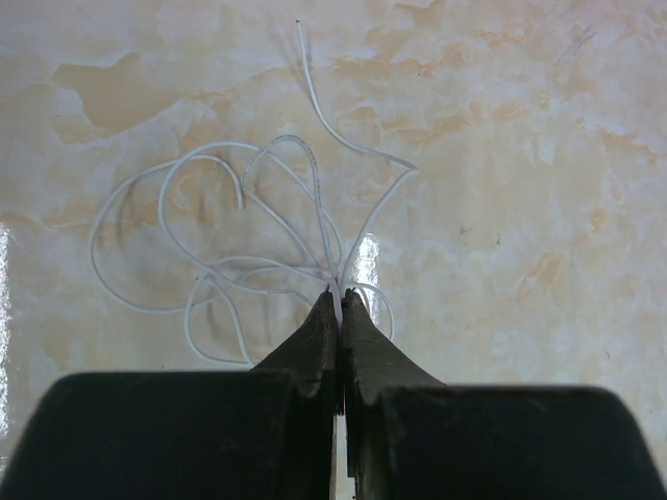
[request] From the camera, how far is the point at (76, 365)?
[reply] 6 inches
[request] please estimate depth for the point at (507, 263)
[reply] 9 inches
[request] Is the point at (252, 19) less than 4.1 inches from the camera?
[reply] No
